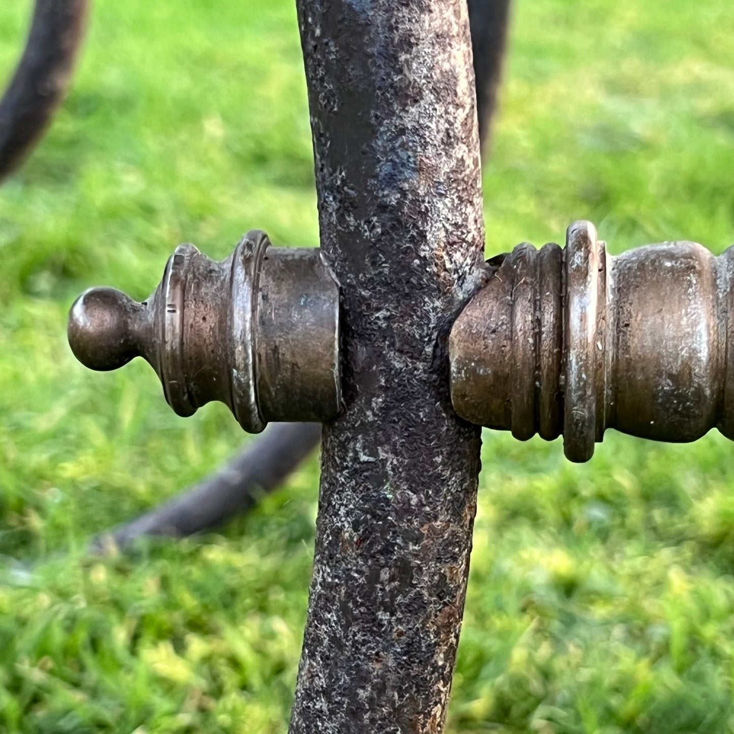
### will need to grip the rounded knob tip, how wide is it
0.014 m

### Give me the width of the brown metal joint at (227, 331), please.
0.032 m

